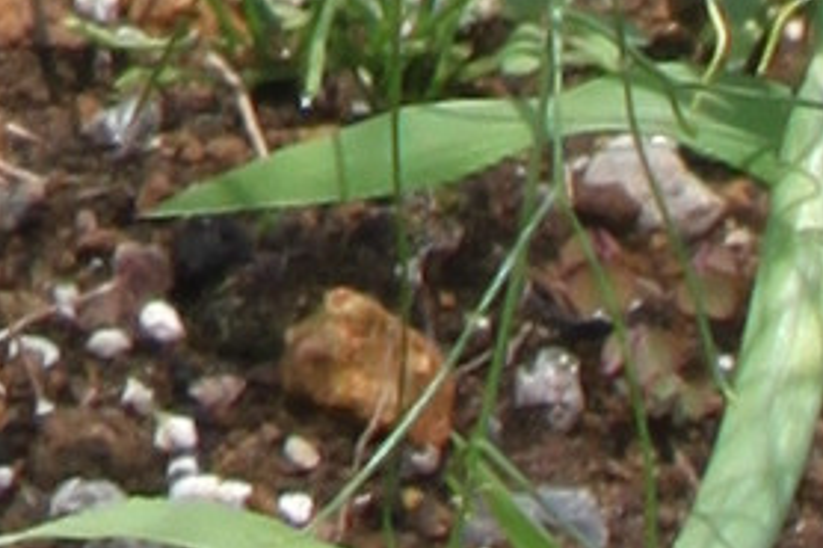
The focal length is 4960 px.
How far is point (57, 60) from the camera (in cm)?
63.7
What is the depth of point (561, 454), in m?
0.60
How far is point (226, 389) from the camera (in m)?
0.61
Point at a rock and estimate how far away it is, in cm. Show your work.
Pixel: (368, 365)
Edges: (291, 327), (454, 413)
Size in the image = sqrt((454 - 291)**2 + (413 - 327)**2) = 184 px
Actual size ~ 2.2 cm
Depth = focal length * actual size / size in the image = 4960 * 2.2 / 184 = 59.3 cm
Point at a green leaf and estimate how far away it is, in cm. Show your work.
Pixel: (495, 137)
Edges: (164, 208), (785, 96)
Size in the image = sqrt((785 - 164)**2 + (208 - 96)**2) = 631 px
Actual size ~ 7.1 cm
Depth = focal length * actual size / size in the image = 4960 * 7.1 / 631 = 55.8 cm
